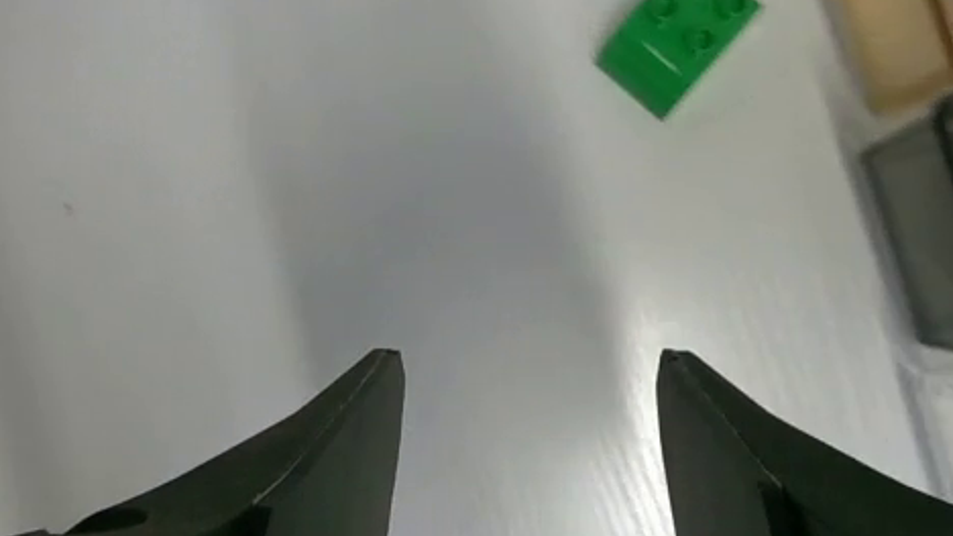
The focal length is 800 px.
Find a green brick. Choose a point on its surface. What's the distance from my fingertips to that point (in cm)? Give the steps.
Where the fingertips would meet: pixel (529, 369), depth ≈ 14.9 cm
Green brick: pixel (695, 13), depth ≈ 26.2 cm
Forward = object depth − fingertip depth = 26.2 − 14.9 = 11.3 cm
Right of the fingertips ≈ 5.2 cm
Down from the fingertips ≈ -10.0 cm
Distance = √(forward² + right² + down²) = √(11.3² + 5.2² + (-10.0)²) = 16.0 cm
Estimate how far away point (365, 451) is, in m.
0.111
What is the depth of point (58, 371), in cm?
27.5
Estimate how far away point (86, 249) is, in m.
0.277
